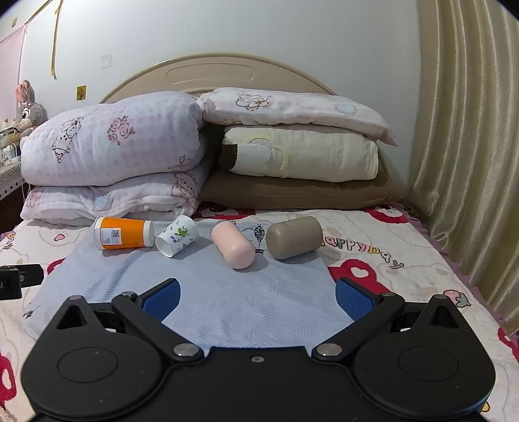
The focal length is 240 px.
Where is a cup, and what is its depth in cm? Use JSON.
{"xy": [182, 232], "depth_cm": 49.7}
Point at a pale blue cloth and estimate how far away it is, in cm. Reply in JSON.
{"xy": [269, 304], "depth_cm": 39.4}
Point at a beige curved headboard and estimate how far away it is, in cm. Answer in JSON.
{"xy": [199, 73], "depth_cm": 90.4}
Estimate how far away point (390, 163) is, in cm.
118.1
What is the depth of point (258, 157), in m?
0.66
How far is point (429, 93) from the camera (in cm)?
84.5
